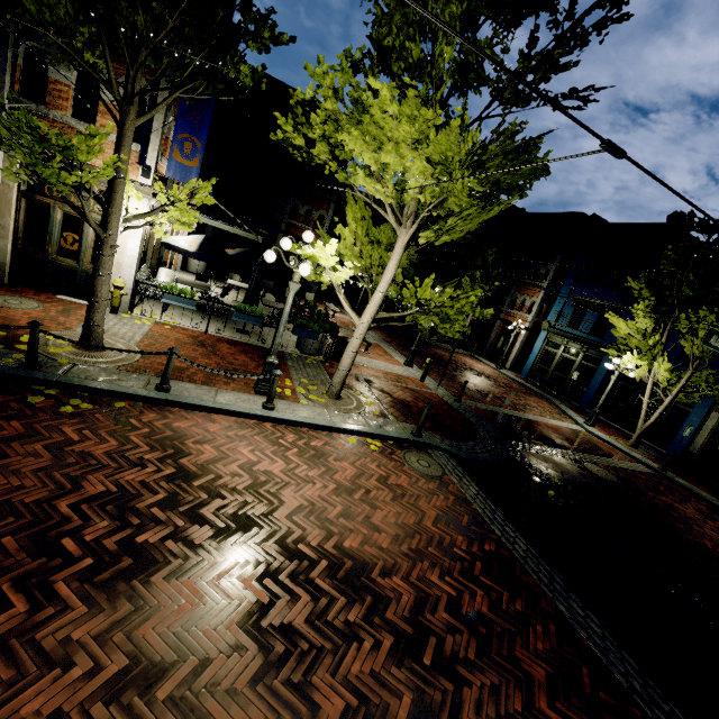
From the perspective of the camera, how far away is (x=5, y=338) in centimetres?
670

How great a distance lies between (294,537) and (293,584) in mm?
693

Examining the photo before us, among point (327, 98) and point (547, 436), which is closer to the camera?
point (327, 98)

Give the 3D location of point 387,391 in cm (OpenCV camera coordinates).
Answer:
(89, 103, 1156)

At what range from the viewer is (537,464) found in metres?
10.3

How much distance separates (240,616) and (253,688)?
63cm

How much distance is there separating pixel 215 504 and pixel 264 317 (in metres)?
7.16

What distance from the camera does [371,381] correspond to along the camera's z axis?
475 inches

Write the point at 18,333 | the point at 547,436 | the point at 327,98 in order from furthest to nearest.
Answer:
the point at 547,436, the point at 18,333, the point at 327,98

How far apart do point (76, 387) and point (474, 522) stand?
7249 millimetres

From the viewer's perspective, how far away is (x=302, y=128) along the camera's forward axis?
7.08m

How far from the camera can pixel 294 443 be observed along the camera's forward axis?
6.92 meters

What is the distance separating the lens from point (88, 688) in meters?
2.66

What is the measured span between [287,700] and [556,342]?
2588 cm

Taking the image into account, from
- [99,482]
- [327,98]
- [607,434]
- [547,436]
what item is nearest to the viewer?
[99,482]

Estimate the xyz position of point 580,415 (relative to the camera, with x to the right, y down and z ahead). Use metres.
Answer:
(11.91, 3.00, 19.39)

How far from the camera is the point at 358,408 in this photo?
9305 millimetres

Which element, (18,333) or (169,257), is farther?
(169,257)

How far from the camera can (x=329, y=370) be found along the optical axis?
11672 mm

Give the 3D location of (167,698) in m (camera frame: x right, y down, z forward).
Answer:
(-1.47, 2.60, 2.76)

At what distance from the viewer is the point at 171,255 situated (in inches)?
631

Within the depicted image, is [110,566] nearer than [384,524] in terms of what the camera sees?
Yes

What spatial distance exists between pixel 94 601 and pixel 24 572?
0.70 metres
